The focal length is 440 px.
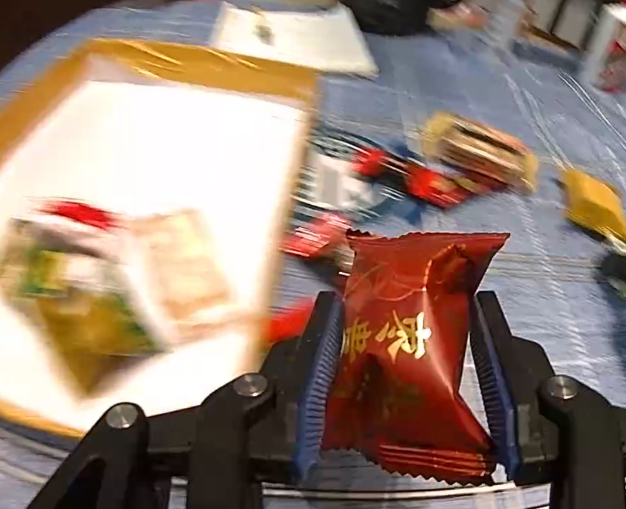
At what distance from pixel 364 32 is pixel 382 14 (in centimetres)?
3.6

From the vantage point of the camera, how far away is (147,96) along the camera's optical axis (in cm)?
35.5

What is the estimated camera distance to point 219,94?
367mm

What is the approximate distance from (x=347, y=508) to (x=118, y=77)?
1.265 feet

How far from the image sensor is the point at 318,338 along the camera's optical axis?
0.100 m

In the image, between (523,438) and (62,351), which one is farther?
(62,351)

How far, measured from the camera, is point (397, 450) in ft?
0.300

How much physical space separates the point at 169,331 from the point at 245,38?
1.277 ft

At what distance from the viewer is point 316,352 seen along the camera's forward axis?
0.096 metres

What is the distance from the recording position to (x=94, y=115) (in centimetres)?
32.7

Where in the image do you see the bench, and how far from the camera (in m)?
(551, 167), 0.369 m

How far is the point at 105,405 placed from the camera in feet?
0.581

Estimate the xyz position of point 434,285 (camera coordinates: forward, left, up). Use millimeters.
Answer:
(103, -29, -8)

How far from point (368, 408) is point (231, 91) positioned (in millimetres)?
331

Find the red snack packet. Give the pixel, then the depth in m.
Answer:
[405, 352], 0.095 m

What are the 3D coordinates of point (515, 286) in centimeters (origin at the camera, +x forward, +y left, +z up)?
(25.9, -12.9, -2.3)

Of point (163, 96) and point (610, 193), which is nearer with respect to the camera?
point (610, 193)

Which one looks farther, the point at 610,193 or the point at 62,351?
the point at 610,193

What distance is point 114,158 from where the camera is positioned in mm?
295
